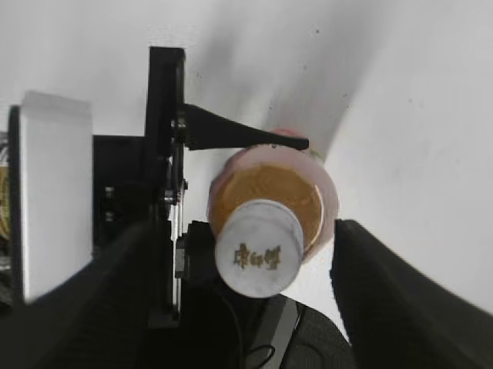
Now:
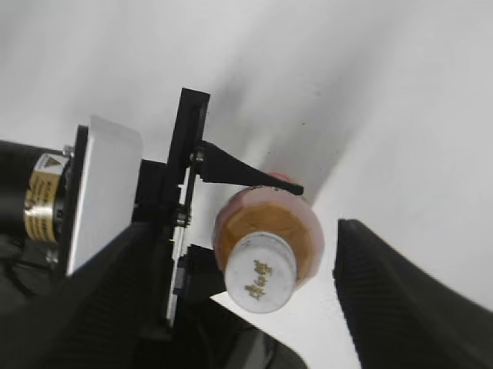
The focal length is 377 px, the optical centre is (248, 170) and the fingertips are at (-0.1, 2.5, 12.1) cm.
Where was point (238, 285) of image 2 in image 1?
[232, 271]
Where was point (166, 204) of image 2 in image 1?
[149, 181]
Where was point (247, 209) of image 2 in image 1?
[241, 174]
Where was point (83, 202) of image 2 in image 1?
[27, 199]
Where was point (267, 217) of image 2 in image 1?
[265, 180]
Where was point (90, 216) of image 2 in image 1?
[39, 211]
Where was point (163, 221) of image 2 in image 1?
[148, 200]
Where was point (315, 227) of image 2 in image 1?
[325, 184]
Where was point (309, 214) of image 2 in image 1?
[316, 171]
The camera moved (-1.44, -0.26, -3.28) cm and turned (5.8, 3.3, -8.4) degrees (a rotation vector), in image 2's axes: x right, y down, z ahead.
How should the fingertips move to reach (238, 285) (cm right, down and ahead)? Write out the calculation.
Same point in image 1: (232, 271)
Lens distortion: small
Corrected for the turn = (232, 271) rotated by (-5.8, -3.3, 8.4) degrees = (191, 308)
Shift in x = 191 - 238 = -47 px
Pixels from centre = 191 - 248 = -57 px
Depth = (focal length × move right - pixels from centre × move ahead) / shift = (377 × (-1.44) - (-57) × (-3.28)) / (-47) = (-542.88 - 186.96) / (-47) = -729.84 / (-47) = 15.5 cm
Right of the camera = (x - centre x) × depth / focal length = (238 - 248) × 15.5 / 377 = -0.4 cm
Down from the camera = (y - centre y) × depth / focal length = (285 - 170) × 15.5 / 377 = 4.7 cm
Offset = (right, down, depth) - fingertips = (-0.4, 4.7, 15.5) - (-0.1, 2.5, 12.1) = (-0.3, 2.2, 3.4) cm
Would closing now pinch that exact spot? no
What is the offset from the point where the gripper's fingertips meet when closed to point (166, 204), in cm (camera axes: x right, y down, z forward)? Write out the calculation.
Same point in image 1: (149, 181)
Lens distortion: small
Corrected for the turn = (149, 181) rotated by (-5.8, -3.3, 8.4) degrees = (121, 203)
Shift in x = 121 - 166 = -45 px
Pixels from centre = 121 - 248 = -127 px
Depth = (focal length × move right - pixels from centre × move ahead) / shift = (377 × (-1.44) - (-127) × (-3.28)) / (-45) = (-542.88 - 416.56) / (-45) = -959.44 / (-45) = 21.3 cm
Right of the camera = (x - centre x) × depth / focal length = (166 - 248) × 21.3 / 377 = -4.6 cm
Down from the camera = (y - centre y) × depth / focal length = (204 - 170) × 21.3 / 377 = 1.9 cm
Offset = (right, down, depth) - fingertips = (-4.6, 1.9, 21.3) - (-0.1, 2.5, 12.1) = (-4.5, -0.6, 9.2) cm
Would closing now pinch that exact spot? no
